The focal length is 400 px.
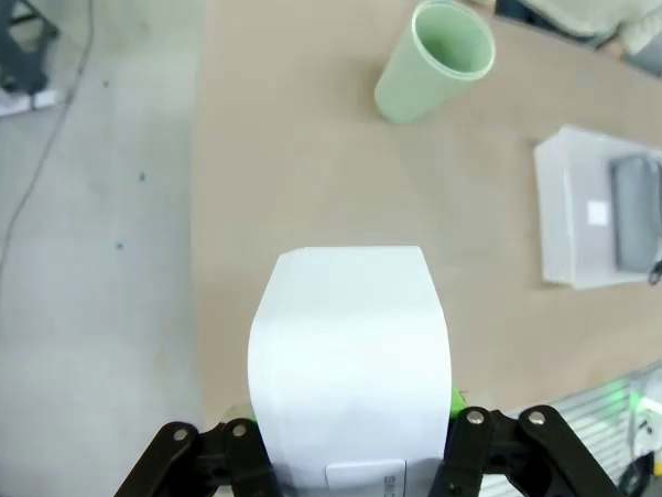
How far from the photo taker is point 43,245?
3.607 feet

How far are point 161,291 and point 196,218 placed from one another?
0.853m

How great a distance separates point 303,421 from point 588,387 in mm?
649

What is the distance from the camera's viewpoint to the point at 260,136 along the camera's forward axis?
17.69 inches

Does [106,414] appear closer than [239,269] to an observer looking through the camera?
No

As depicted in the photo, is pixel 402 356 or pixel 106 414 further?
pixel 106 414

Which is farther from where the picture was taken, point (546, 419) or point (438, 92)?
point (438, 92)

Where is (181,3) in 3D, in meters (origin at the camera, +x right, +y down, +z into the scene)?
(-0.549, -0.902, 1.207)

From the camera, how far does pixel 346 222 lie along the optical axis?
466 mm

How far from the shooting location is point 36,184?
1.100 metres

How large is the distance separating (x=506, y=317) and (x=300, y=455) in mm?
484

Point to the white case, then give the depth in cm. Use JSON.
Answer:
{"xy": [350, 336], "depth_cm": 9.2}

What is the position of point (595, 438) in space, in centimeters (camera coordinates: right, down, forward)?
(60.8, 43.3, 70.0)

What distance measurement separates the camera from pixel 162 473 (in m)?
0.083

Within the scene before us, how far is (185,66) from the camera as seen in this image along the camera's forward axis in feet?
3.978

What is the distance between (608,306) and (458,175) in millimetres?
356

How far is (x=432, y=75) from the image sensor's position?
33.7cm

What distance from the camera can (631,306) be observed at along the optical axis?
1.847 ft
